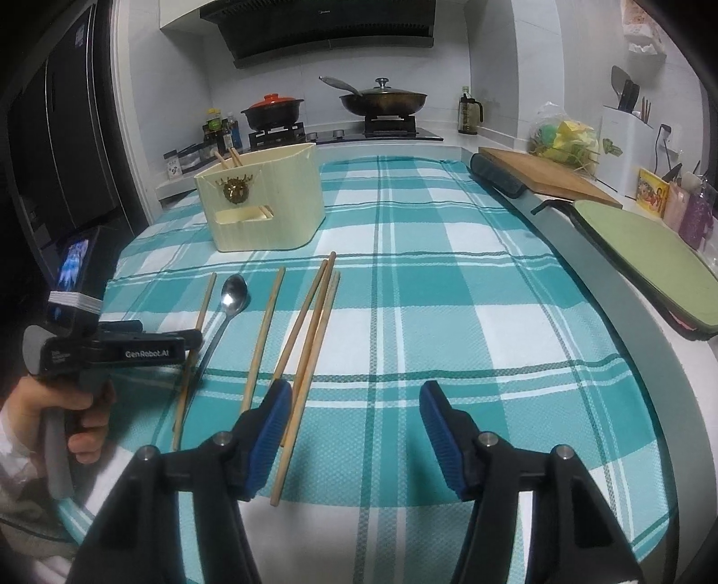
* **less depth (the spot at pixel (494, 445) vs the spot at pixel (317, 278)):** the spot at pixel (494, 445)
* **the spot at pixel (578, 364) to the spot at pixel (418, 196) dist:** 392 mm
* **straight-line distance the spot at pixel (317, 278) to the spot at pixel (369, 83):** 1176 mm
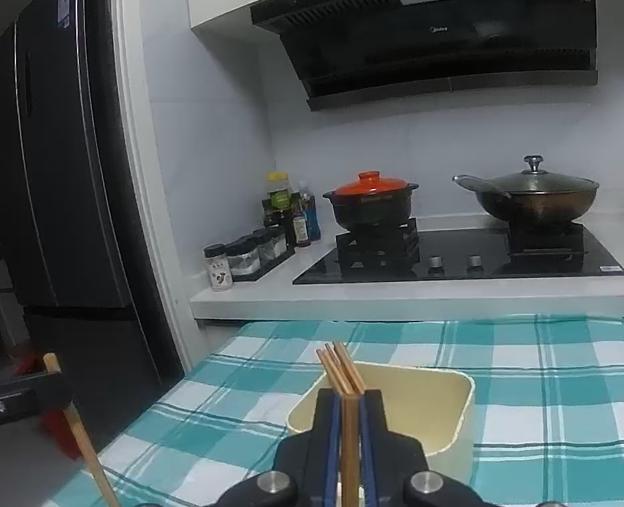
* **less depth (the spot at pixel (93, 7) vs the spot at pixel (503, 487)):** the spot at pixel (503, 487)
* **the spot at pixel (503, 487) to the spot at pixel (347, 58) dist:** 1087 mm
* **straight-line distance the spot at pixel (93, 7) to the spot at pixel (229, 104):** 520 mm
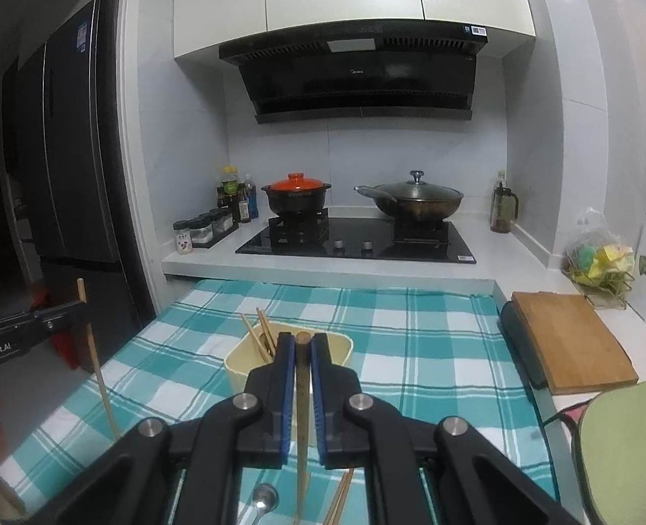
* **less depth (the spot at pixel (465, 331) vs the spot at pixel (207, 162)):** the spot at pixel (465, 331)
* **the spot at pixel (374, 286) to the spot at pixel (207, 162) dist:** 852 mm
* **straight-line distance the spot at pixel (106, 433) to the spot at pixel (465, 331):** 736 mm
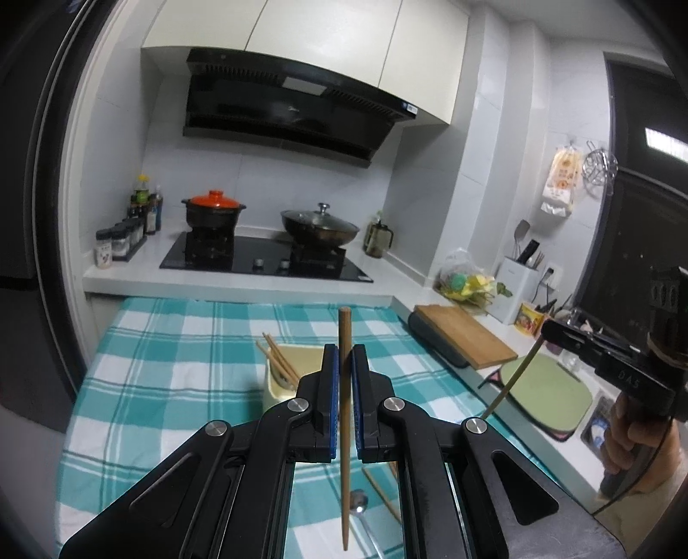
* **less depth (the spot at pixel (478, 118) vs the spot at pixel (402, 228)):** the spot at pixel (478, 118)
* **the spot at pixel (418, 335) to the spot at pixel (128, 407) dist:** 758 mm
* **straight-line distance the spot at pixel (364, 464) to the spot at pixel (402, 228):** 1084 mm
